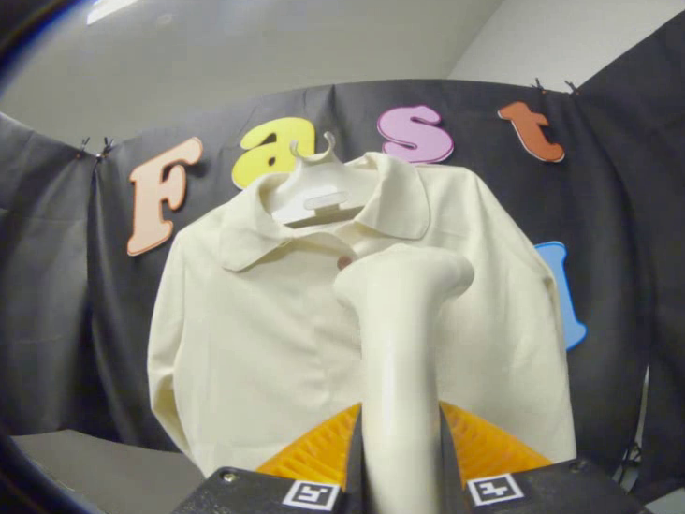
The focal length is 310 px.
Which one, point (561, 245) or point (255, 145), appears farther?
point (255, 145)

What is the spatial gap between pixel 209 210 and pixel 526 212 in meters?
0.780

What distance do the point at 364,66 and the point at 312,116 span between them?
1.787 metres

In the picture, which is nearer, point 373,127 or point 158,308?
point 158,308

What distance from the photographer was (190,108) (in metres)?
1.855

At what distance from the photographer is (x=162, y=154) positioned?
2.450ft

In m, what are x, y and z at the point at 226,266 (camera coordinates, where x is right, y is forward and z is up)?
(-0.118, 0.297, -0.009)

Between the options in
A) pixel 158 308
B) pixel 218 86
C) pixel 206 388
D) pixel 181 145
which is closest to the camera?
pixel 206 388

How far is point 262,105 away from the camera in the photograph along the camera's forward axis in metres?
0.820

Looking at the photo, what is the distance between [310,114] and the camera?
2.570 feet

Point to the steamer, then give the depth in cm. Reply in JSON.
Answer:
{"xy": [401, 375], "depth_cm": 11.9}

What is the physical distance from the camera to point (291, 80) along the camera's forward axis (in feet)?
6.474

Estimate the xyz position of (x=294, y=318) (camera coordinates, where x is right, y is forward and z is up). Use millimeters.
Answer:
(-45, 274, -63)

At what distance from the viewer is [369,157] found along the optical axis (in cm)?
37.8

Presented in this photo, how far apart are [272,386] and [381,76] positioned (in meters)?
2.667

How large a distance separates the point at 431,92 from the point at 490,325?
2.961 ft

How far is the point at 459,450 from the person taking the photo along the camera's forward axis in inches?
3.25

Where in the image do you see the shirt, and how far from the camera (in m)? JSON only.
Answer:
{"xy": [247, 339], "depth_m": 0.269}

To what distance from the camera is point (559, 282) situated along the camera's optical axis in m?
0.572
